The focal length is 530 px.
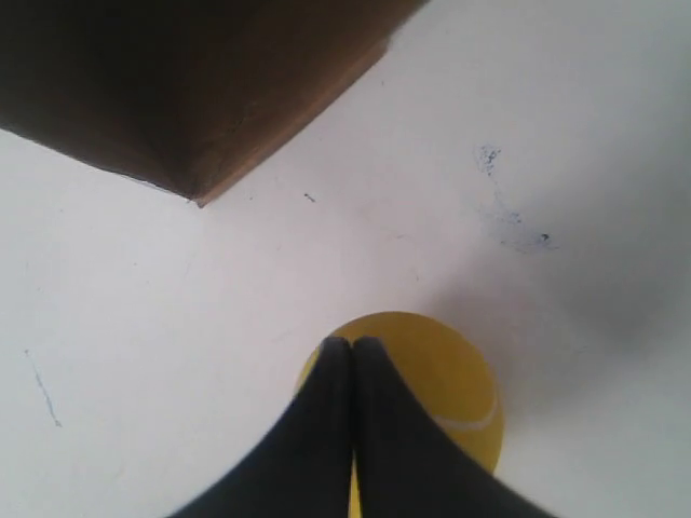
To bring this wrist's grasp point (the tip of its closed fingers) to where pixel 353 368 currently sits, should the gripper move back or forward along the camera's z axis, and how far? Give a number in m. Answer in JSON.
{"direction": "back", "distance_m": 0.020}

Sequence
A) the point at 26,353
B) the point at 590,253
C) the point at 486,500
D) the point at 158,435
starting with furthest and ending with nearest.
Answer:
1. the point at 26,353
2. the point at 158,435
3. the point at 590,253
4. the point at 486,500

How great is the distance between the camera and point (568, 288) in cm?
17.0

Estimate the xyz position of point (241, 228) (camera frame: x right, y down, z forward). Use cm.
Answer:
(-4.3, -0.3, 22.1)

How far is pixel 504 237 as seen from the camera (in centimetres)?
18.1

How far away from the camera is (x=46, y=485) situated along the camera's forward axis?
22.5 centimetres

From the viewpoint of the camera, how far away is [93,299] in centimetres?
24.0

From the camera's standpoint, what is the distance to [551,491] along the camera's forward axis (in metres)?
0.16

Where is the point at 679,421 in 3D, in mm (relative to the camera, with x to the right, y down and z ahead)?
(95, 53, 152)

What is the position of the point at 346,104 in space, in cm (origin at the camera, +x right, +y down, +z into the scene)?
(0.1, -5.4, 21.7)

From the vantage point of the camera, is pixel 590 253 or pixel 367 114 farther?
pixel 367 114

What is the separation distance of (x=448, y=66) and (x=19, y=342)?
0.23 meters

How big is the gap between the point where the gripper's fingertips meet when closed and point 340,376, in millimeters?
25

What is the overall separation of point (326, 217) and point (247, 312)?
4.9cm

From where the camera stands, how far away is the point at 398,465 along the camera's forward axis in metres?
0.07

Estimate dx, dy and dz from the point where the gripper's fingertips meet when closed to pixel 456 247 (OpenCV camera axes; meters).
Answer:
(0.038, -0.027, 0.067)

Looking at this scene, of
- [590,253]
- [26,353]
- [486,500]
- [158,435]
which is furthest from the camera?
[26,353]

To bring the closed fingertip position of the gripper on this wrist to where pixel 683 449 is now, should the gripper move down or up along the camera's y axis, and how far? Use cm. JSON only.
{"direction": "down", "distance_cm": 2.8}

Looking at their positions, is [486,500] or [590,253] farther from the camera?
[590,253]

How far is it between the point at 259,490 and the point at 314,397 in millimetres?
26

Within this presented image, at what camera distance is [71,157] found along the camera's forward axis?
0.575 ft

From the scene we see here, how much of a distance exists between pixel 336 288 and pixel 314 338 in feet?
0.07

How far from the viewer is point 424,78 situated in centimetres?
20.7

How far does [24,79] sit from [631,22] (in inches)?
7.57

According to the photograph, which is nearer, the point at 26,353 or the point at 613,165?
the point at 613,165

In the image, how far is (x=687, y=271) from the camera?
0.16 meters

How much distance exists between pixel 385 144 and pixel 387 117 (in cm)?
1.1
